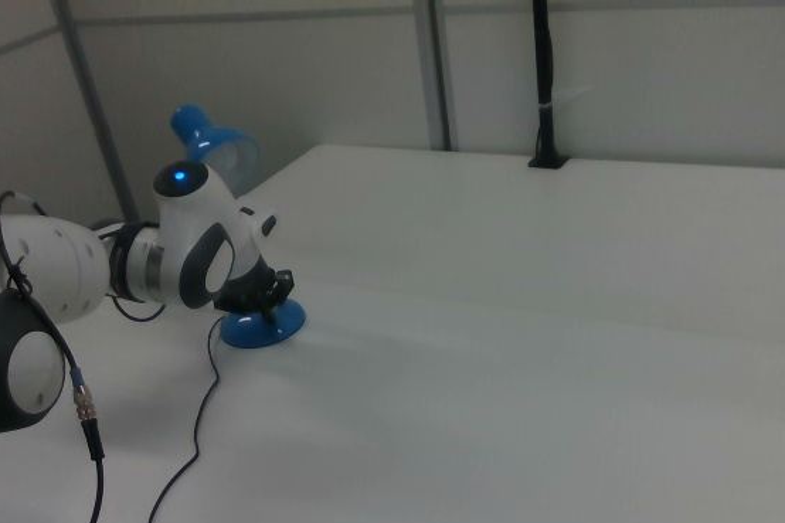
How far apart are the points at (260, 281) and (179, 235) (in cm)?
20.8
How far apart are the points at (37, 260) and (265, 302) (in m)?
0.54
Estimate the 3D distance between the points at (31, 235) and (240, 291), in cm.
46.2
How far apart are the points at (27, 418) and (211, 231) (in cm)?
42.8
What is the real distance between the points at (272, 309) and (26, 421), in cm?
66.1
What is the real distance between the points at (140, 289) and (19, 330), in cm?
38.5
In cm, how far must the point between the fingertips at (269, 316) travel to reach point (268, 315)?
2.1
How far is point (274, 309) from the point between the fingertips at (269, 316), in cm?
3.1
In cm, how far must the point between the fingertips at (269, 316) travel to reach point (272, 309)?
3.1
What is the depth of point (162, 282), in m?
1.06
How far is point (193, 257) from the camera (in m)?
1.06
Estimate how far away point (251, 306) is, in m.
1.32
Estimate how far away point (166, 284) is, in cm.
106.0
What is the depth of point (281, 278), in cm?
129.9
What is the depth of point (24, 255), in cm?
77.7
